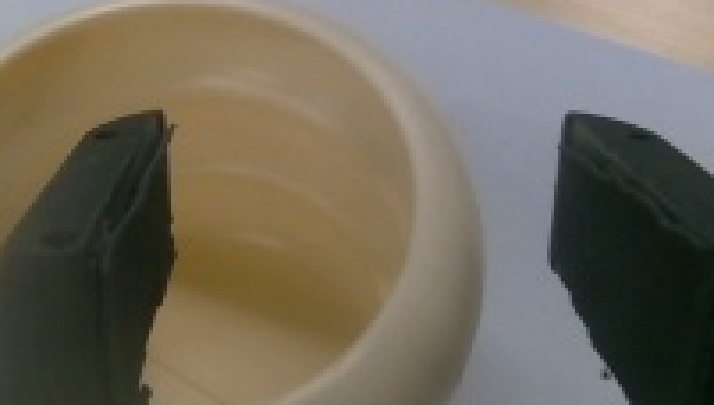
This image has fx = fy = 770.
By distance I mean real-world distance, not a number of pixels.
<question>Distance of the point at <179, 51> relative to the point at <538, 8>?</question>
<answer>8.1 in</answer>
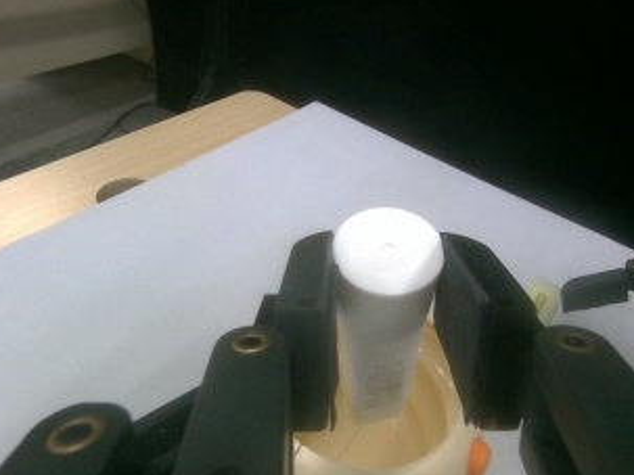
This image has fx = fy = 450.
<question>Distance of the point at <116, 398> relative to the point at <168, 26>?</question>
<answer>50.2 in</answer>
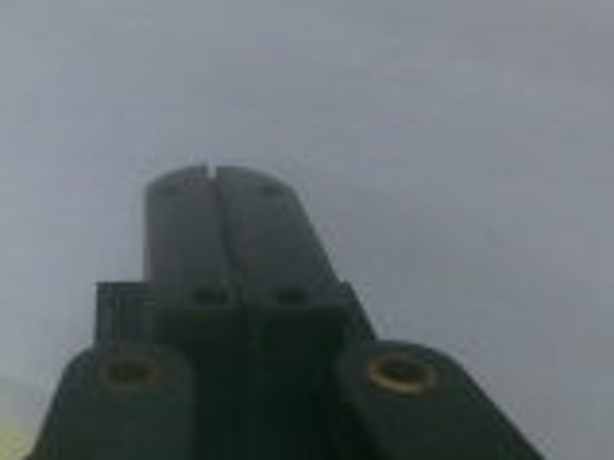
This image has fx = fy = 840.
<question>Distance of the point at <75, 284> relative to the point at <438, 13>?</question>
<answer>3.3 in</answer>
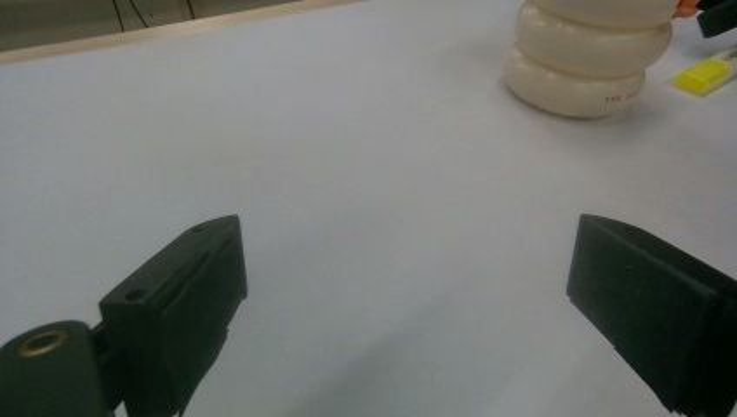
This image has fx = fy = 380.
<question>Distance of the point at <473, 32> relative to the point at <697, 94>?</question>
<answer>8.0 in</answer>
